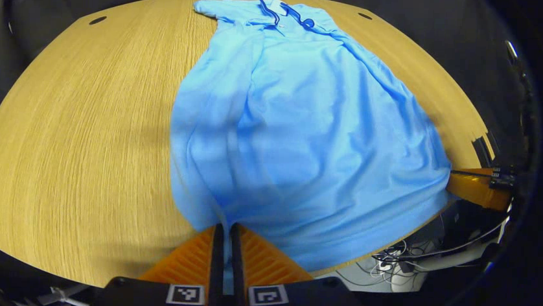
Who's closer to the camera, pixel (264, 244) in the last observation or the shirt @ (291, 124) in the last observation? Pixel (264, 244) in the last observation.
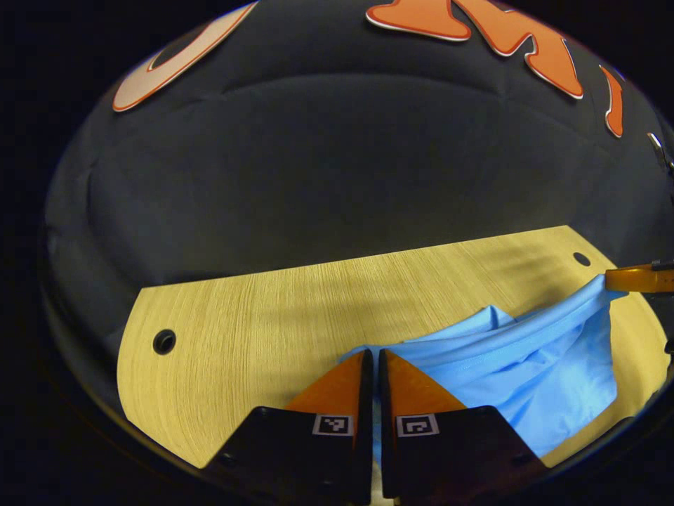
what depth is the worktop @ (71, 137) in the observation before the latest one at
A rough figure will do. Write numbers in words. One hundred forty-nine millimetres.
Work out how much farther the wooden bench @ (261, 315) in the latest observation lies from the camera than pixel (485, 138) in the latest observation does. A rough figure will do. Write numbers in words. Ninety-one millimetres.
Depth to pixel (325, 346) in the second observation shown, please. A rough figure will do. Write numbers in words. Two hundred fifty-two millimetres.
